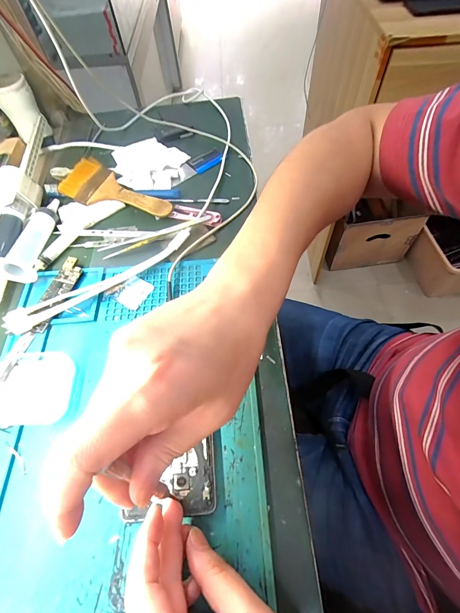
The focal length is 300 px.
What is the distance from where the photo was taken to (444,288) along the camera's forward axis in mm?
1120

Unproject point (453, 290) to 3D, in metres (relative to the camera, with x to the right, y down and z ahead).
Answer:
(0.821, -0.059, 1.108)

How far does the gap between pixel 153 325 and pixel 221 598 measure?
15.7cm

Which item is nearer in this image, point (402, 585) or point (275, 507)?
point (275, 507)

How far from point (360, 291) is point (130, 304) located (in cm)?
107.1

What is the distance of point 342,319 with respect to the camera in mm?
569

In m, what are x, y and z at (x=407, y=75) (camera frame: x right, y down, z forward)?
(0.351, -0.456, 0.596)

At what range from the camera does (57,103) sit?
20.16 inches

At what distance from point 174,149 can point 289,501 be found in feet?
1.509

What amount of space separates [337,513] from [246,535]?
0.699 ft

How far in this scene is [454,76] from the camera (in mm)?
618

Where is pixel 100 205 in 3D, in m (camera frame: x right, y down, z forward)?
(-0.169, -0.133, 0.396)

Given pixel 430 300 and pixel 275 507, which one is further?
pixel 430 300

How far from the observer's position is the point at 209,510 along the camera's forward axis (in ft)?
0.730

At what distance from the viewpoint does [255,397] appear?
26.3cm

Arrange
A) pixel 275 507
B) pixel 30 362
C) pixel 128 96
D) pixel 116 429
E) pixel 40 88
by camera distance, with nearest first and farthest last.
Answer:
pixel 116 429 < pixel 275 507 < pixel 30 362 < pixel 40 88 < pixel 128 96

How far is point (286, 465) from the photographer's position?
9.47 inches

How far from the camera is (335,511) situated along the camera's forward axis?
14.67 inches

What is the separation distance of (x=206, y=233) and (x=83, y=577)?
32.9cm

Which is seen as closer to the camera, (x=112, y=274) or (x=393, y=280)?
(x=112, y=274)

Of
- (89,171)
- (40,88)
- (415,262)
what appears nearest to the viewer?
(89,171)

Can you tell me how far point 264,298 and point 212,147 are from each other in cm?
36.4

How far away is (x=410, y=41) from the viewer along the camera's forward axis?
55.0 centimetres
